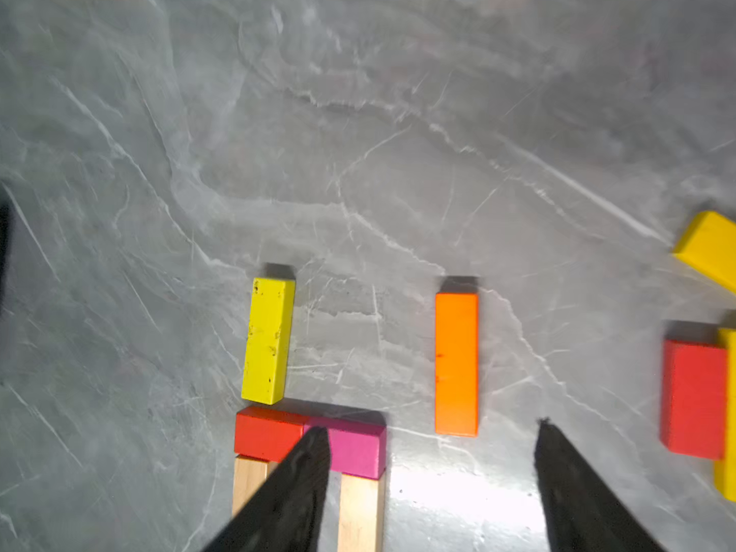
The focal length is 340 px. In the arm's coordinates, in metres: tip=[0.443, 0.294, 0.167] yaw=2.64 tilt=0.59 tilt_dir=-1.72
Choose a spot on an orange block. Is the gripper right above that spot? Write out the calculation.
Orange block: pixel (455, 365)
Going straight down, the gripper lands at: (466, 352)
Gap right in the picture ≈ -0.007 m
Gap up in the picture ≈ -0.007 m
Picture right, in the arm's axes = (cos(yaw), sin(yaw)) = (cos(2.64), sin(2.64)) = (-0.877, 0.481)
Picture up, in the arm's axes = (-sin(yaw), cos(yaw)) = (-0.481, -0.877)
Move = gap right × picture right + gap up × picture up = -0.007 × (-0.877, 0.481) + (-0.007) × (-0.481, -0.877) = (0.010, 0.003) m
New position = tip + move = (0.443, 0.294) + (0.010, 0.003) = (0.453, 0.297) m
Length of the move = √(0.010² + 0.003²) = 0.010 m
Lined up (within 0.02 m)? 0.010 < 0.02, so yes
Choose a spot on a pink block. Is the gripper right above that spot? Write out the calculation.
Pink block: pixel (354, 446)
Going straight down, the gripper lands at: (466, 352)
Gap right in the picture ≈ -0.079 m
Gap up in the picture ≈ -0.065 m
Picture right, in the arm's axes = (cos(yaw), sin(yaw)) = (cos(2.64), sin(2.64)) = (-0.877, 0.481)
Picture up, in the arm's axes = (-sin(yaw), cos(yaw)) = (-0.481, -0.877)
Move = gap right × picture right + gap up × picture up = -0.079 × (-0.877, 0.481) + (-0.065) × (-0.481, -0.877) = (0.101, 0.019) m
New position = tip + move = (0.443, 0.294) + (0.101, 0.019) = (0.544, 0.313) m
Length of the move = √(0.101² + 0.019²) = 0.103 m
Lined up (within 0.02 m)? 0.103 ≥ 0.02, so no
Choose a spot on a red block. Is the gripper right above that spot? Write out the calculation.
Red block: pixel (267, 434)
Going straight down, the gripper lands at: (466, 352)
Gap right in the picture ≈ -0.150 m
Gap up in the picture ≈ -0.064 m
Picture right, in the arm's axes = (cos(yaw), sin(yaw)) = (cos(2.64), sin(2.64)) = (-0.877, 0.481)
Picture up, in the arm's axes = (-sin(yaw), cos(yaw)) = (-0.481, -0.877)
Move = gap right × picture right + gap up × picture up = -0.150 × (-0.877, 0.481) + (-0.064) × (-0.481, -0.877) = (0.162, -0.016) m
New position = tip + move = (0.443, 0.294) + (0.162, -0.016) = (0.605, 0.278) m
Length of the move = √(0.162² + (-0.016)²) = 0.163 m
Lined up (within 0.02 m)? 0.163 ≥ 0.02, so no
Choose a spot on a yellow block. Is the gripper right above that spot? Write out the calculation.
Yellow block: pixel (267, 341)
Going straight down, the gripper lands at: (466, 352)
Gap right in the picture ≈ -0.152 m
Gap up in the picture ≈ 0.001 m
Picture right, in the arm's axes = (cos(yaw), sin(yaw)) = (cos(2.64), sin(2.64)) = (-0.877, 0.481)
Picture up, in the arm's axes = (-sin(yaw), cos(yaw)) = (-0.481, -0.877)
Move = gap right × picture right + gap up × picture up = -0.152 × (-0.877, 0.481) + 0.001 × (-0.481, -0.877) = (0.133, -0.074) m
New position = tip + move = (0.443, 0.294) + (0.133, -0.074) = (0.576, 0.220) m
Length of the move = √(0.133² + (-0.074)²) = 0.152 m
Lined up (within 0.02 m)? 0.152 ≥ 0.02, so no
